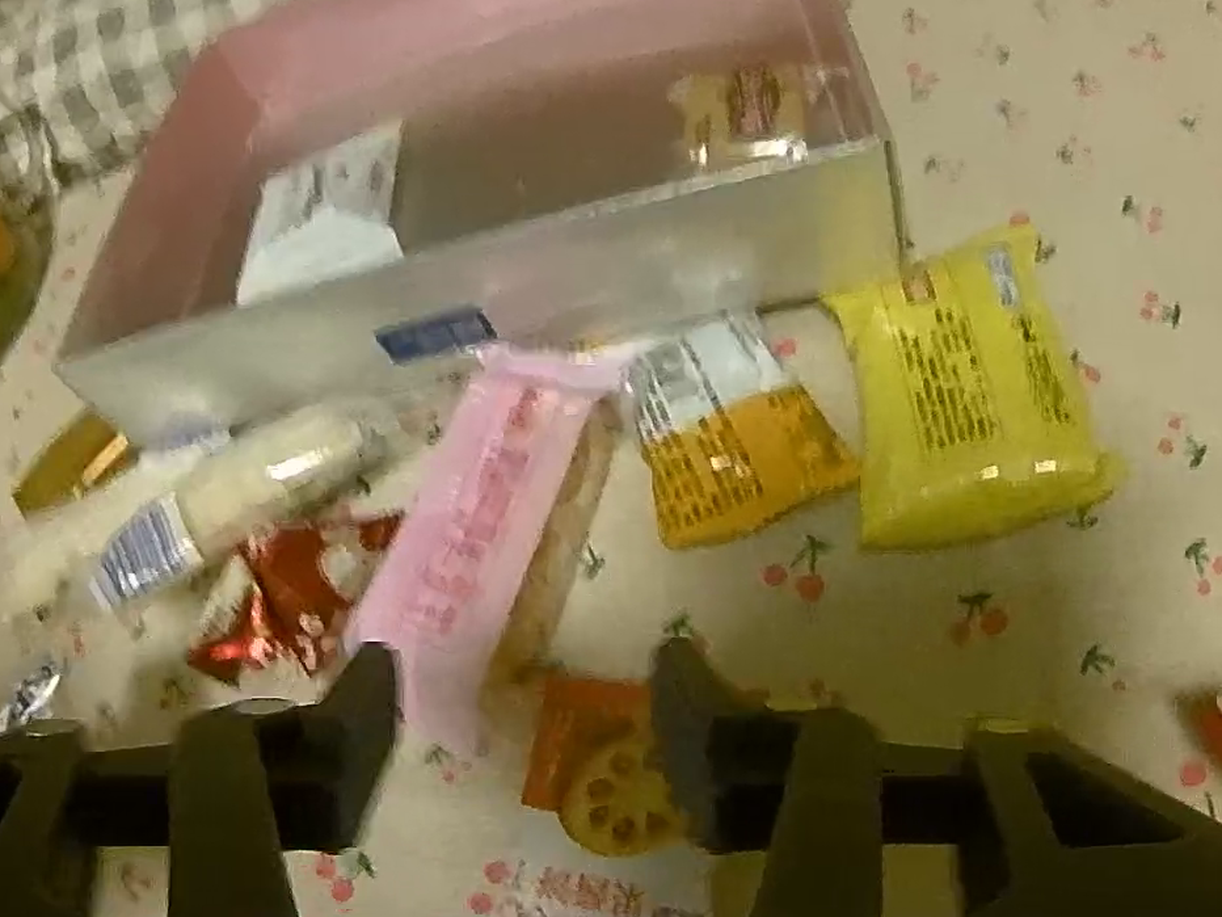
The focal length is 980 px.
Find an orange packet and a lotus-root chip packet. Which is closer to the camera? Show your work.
Orange packet: at (736, 444), depth ~ 22.9 cm
Lotus-root chip packet: at (605, 785), depth ~ 19.4 cm
Depths: 19.4 < 22.9
Closer to the camera: lotus-root chip packet
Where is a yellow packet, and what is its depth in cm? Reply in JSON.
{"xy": [972, 391], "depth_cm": 19.9}
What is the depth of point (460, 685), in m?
0.211
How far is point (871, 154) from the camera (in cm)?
20.6
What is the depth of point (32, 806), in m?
0.071
